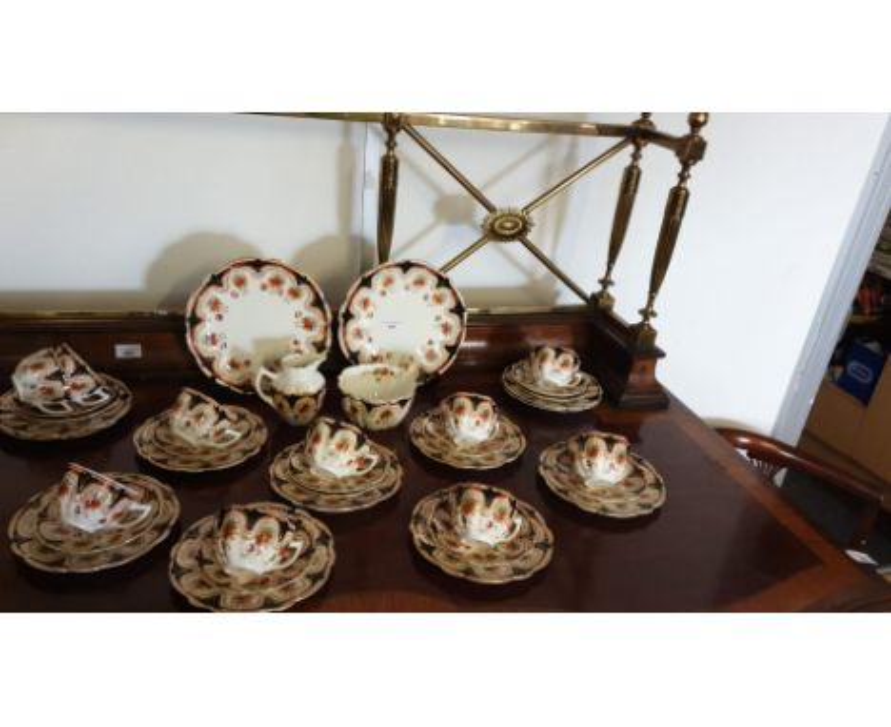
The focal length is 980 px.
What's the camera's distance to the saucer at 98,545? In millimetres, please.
1144 mm
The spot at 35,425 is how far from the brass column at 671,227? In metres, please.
0.960 m
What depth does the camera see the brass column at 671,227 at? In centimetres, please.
149.4 cm
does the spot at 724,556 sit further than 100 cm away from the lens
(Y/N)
Y
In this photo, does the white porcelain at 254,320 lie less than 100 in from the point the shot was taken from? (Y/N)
Y
